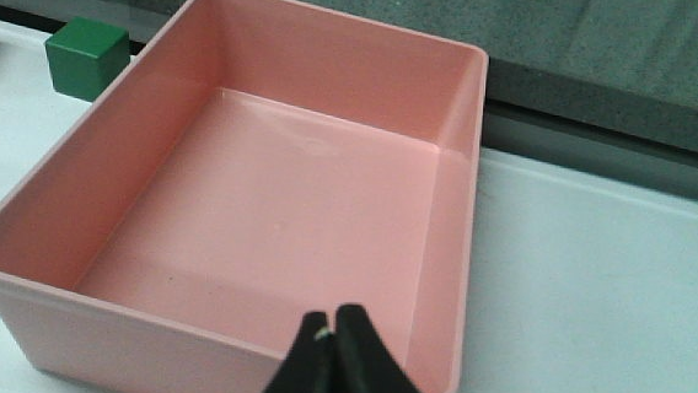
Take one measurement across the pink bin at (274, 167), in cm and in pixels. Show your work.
Actual size: about 23.8 cm
Opposite edges: (46, 157), (468, 264)
Size in pixels = sqrt((468 - 46)^2 + (264 - 157)^2) = 435 px
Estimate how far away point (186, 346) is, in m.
0.283
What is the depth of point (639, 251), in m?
0.503
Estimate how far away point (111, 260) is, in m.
0.408
